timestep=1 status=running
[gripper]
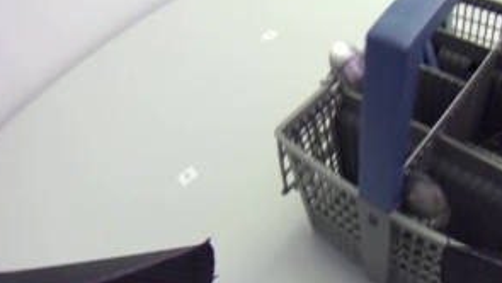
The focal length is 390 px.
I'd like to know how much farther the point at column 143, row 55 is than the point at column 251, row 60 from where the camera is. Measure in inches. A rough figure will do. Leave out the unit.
3
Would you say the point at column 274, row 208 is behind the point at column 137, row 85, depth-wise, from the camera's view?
No
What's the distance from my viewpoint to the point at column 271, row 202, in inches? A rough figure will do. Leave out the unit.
13
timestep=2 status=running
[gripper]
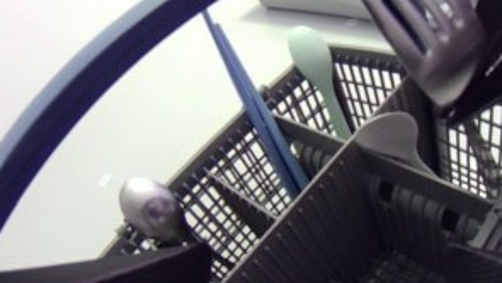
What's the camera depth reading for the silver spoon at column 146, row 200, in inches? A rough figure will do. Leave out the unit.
8
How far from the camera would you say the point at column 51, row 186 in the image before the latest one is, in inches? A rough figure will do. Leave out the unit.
17
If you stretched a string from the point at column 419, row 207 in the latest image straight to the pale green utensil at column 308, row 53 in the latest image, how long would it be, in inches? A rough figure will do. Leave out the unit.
4
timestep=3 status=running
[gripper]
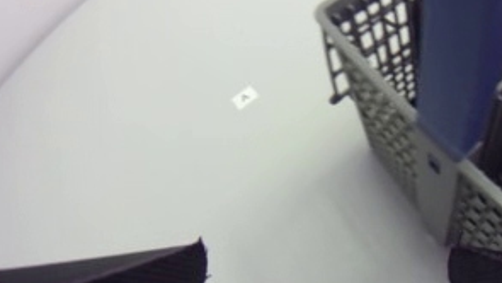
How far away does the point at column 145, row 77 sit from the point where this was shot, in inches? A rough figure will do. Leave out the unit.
14
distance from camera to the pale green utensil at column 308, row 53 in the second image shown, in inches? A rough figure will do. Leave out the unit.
9
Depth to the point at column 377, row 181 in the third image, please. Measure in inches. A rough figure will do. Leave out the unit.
9
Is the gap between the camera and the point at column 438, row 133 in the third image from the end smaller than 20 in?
Yes
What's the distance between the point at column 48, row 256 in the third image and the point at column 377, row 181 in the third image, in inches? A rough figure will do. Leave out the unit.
12
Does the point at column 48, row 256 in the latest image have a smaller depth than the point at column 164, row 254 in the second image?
No
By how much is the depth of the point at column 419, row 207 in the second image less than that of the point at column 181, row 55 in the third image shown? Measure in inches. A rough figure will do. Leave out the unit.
7
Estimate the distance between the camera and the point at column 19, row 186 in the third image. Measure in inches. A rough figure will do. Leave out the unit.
15
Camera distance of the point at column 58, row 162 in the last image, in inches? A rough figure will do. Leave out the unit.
14
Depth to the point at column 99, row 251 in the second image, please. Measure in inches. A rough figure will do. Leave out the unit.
15
